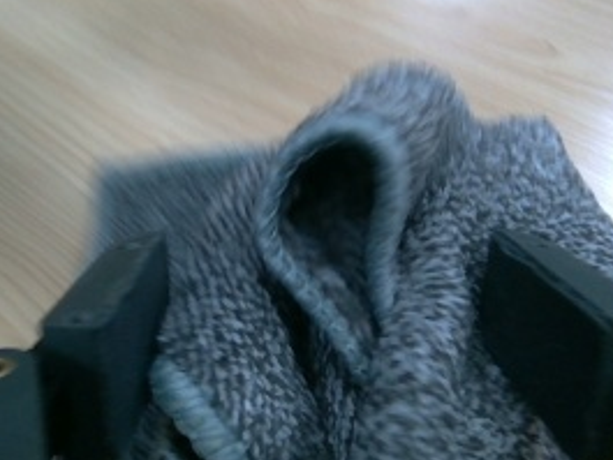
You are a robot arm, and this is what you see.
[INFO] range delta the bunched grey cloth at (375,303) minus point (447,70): -104 mm
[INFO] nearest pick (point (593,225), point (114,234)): point (593,225)
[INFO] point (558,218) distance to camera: 104 mm
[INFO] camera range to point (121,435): 71 mm
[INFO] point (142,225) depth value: 142 mm
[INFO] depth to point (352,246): 99 mm
